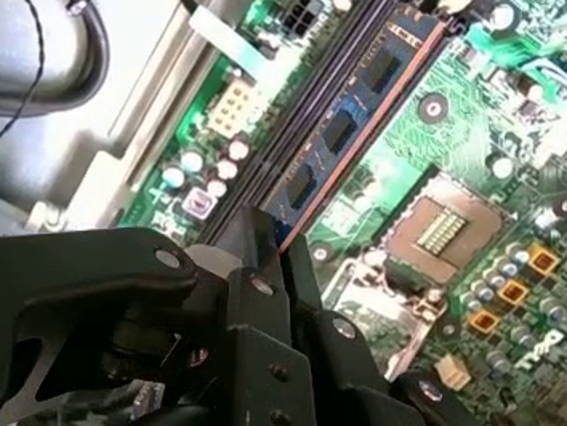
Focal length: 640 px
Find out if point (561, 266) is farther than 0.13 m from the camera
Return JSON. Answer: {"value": true}
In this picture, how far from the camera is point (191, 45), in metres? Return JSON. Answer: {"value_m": 0.246}
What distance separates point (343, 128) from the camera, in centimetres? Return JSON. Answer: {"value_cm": 17.8}
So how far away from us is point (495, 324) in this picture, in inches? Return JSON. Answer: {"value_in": 11.4}
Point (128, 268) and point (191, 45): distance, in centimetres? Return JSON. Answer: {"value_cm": 16.3}
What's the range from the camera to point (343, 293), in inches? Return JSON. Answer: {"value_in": 10.8}
